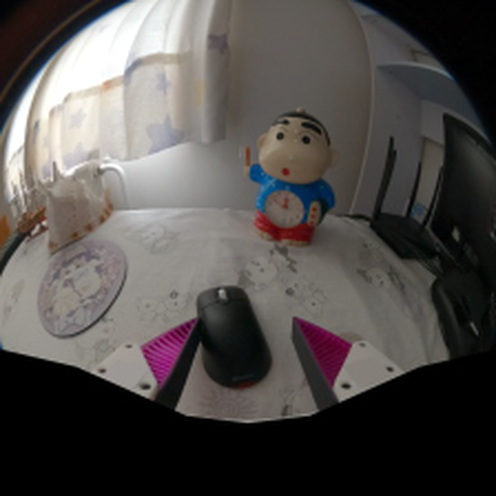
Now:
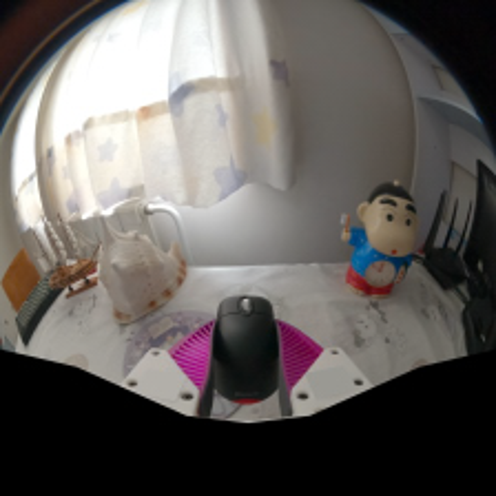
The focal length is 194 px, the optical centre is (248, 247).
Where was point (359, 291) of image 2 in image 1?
[265, 233]
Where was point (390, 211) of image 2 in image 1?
[281, 129]
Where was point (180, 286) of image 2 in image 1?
[101, 224]
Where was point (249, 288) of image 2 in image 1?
[151, 225]
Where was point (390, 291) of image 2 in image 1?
[310, 239]
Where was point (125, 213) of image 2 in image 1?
[81, 172]
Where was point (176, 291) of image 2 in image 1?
[96, 227]
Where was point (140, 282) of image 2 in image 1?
[67, 212]
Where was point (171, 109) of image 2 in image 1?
[124, 81]
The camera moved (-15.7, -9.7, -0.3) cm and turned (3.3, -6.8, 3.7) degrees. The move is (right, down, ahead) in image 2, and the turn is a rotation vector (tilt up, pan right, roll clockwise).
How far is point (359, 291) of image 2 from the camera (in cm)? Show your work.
Same point in image 1: (265, 233)
Lens distortion: too large to triangulate
Depth by eye: about 34.1 cm
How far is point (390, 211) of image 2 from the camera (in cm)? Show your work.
Same point in image 1: (281, 129)
Lens distortion: too large to triangulate
Depth by eye: about 23.7 cm
